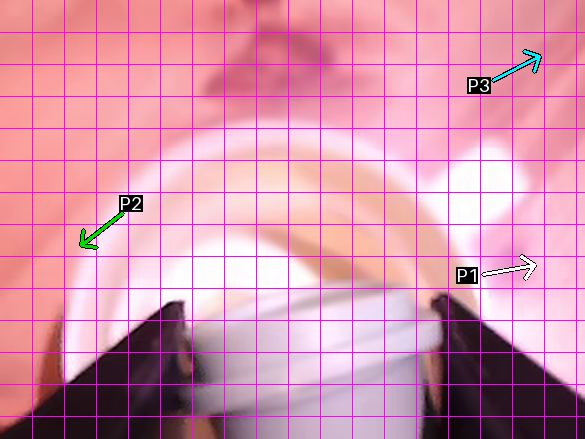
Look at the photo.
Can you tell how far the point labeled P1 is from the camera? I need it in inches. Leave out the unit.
10.1
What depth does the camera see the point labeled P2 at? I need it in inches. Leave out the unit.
9.7
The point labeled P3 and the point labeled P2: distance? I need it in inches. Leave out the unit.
5.5
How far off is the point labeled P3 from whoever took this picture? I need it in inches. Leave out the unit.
10.5
